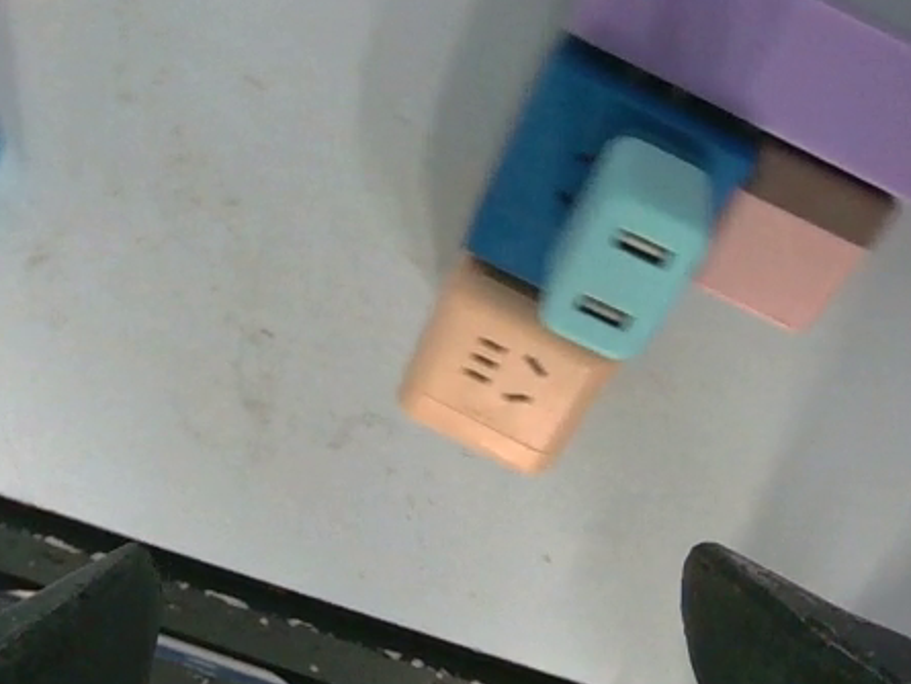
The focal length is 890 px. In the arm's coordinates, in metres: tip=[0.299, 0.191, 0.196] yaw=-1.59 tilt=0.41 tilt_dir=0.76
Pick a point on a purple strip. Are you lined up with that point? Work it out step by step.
Purple strip: at (717, 27)
Spot straight below the gripper: (551, 272)
Error right in the picture ≈ 0.035 m
Error up in the picture ≈ 0.064 m
Picture right, in the arm's axes = (cos(yaw), sin(yaw)) = (cos(-1.59), sin(-1.59)) = (-0.019, -1.000)
Picture up, in the arm's axes = (-sin(yaw), cos(yaw)) = (1.000, -0.019)
Move = error right × picture right + error up × picture up = 0.035 × (-0.019, -1.000) + 0.064 × (1.000, -0.019) = (0.063, -0.036) m
Target = tip + move = (0.299, 0.191) + (0.063, -0.036) = (0.362, 0.155) m
Distance to move = √(0.063² + (-0.036)²) = 0.073 m
Lined up (within 0.02 m)? 0.073 ≥ 0.02, so no
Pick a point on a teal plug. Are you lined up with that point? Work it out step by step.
Teal plug: at (633, 242)
Spot straight below the gripper: (551, 272)
Error right in the picture ≈ 0.023 m
Error up in the picture ≈ 0.027 m
Picture right, in the arm's axes = (cos(yaw), sin(yaw)) = (cos(-1.59), sin(-1.59)) = (-0.019, -1.000)
Picture up, in the arm's axes = (-sin(yaw), cos(yaw)) = (1.000, -0.019)
Move = error right × picture right + error up × picture up = 0.023 × (-0.019, -1.000) + 0.027 × (1.000, -0.019) = (0.027, -0.024) m
Target = tip + move = (0.299, 0.191) + (0.027, -0.024) = (0.326, 0.167) m
Distance to move = √(0.027² + (-0.024)²) = 0.036 m
Lined up (within 0.02 m)? 0.036 ≥ 0.02, so no
